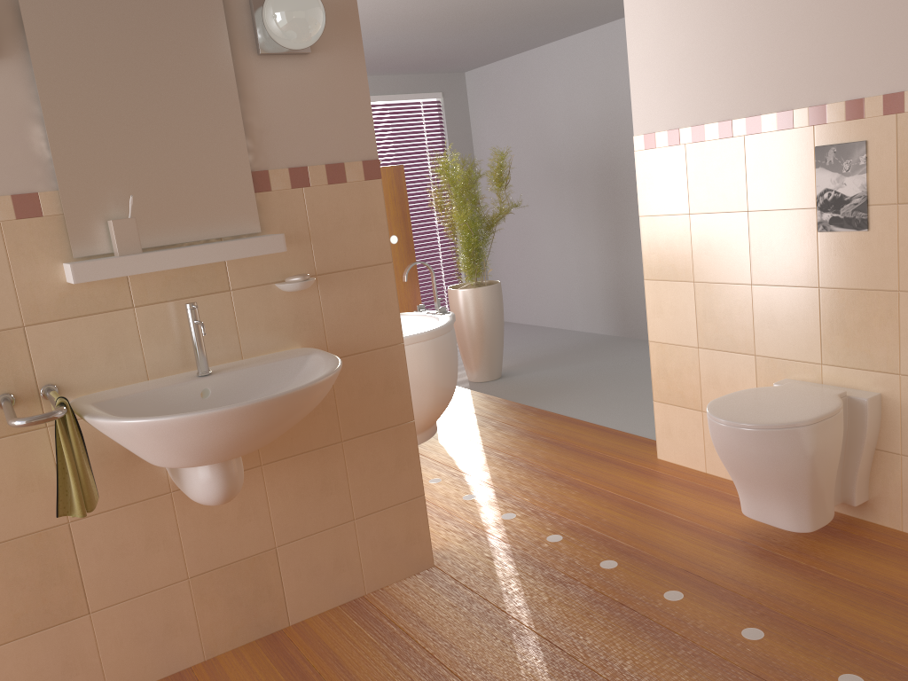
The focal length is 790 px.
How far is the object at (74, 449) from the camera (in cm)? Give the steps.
Edge pixels: (65, 397), (68, 516)
Real size ≈ 29.3 cm
Size in pixels = √((68 - 65)² + (516 - 397)²) = 119 px
Depth = focal length × real size / size in pixels = 790 × 29.3 / 119 = 194.5 cm
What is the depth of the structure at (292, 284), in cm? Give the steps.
Edge pixels: (274, 285), (315, 280)
Real size ≈ 12.2 cm
Size in pixels = √((315 - 274)² + (285 - 280)²) = 41 px
Depth = focal length × real size / size in pixels = 790 × 12.2 / 41 = 235.1 cm
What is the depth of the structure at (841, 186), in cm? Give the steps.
Edge pixels: (840, 143), (842, 231)
Real size ≈ 28.0 cm
Size in pixels = √((842 - 840)² + (231 - 143)²) = 88 px
Depth = focal length × real size / size in pixels = 790 × 28.0 / 88 = 251.4 cm
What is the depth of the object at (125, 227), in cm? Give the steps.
Edge pixels: (129, 196), (138, 253)
Real size ≈ 14.9 cm
Size in pixels = √((138 - 129)² + (253 - 196)²) = 58 px
Depth = focal length × real size / size in pixels = 790 × 14.9 / 58 = 202.9 cm
